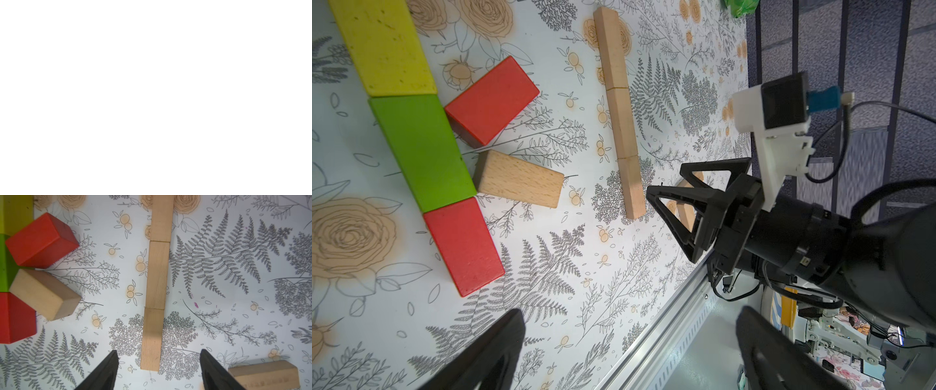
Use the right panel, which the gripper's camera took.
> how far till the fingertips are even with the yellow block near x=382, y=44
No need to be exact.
About 7 centimeters
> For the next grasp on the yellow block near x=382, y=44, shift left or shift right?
Left
